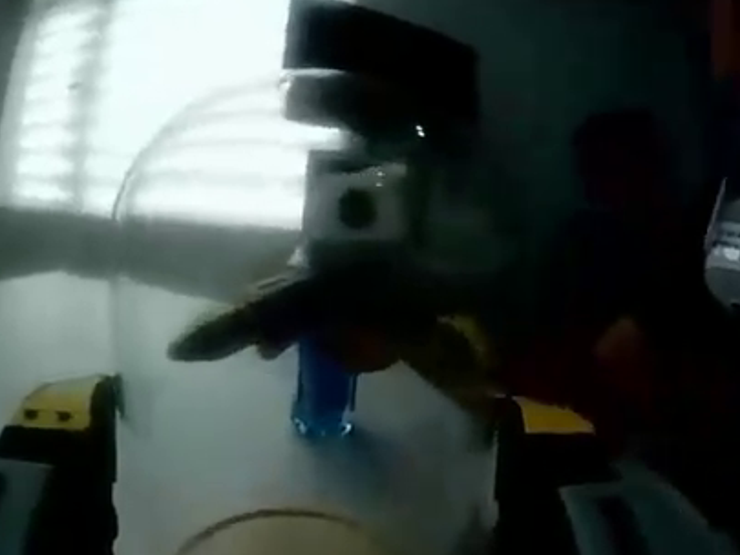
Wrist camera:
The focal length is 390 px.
> what is distance of the bottle at (322, 393) to the camera
Report lengths in cm. Answer in JSON.
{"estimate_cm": 37.2}
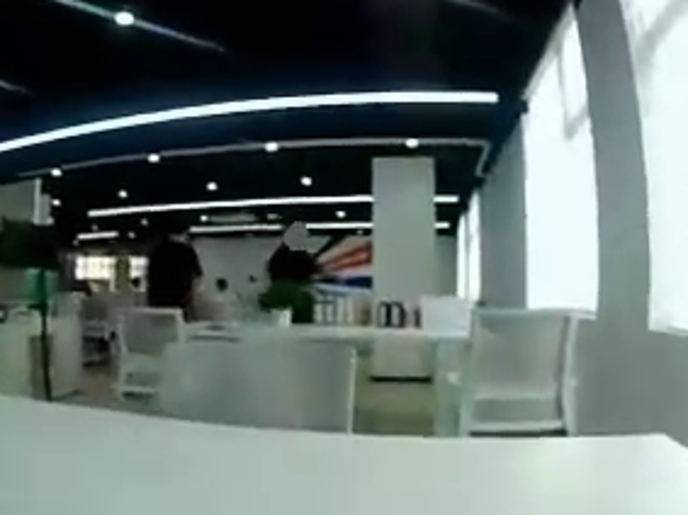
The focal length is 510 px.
> what is distance of the surface at (76, 448) to the camera
Report lengths in cm. Answer in JSON.
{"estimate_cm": 76.0}
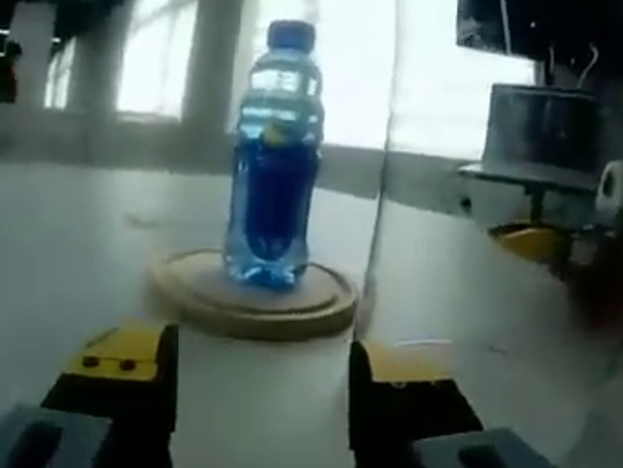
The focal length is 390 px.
> what is distance of the blue Mizone bottle at (275, 162) to the camera
Report lengths in cm. Answer in JSON.
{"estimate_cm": 27.9}
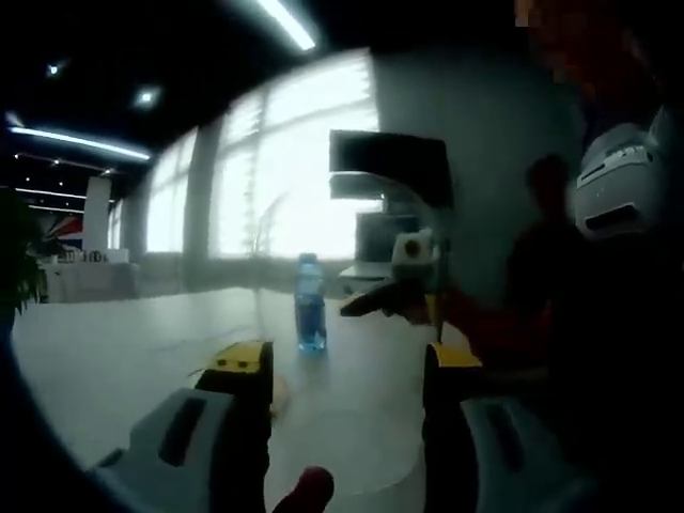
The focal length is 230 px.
> what is distance of the cover at (342, 428) to the camera
Report lengths in cm. Answer in JSON.
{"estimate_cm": 21.0}
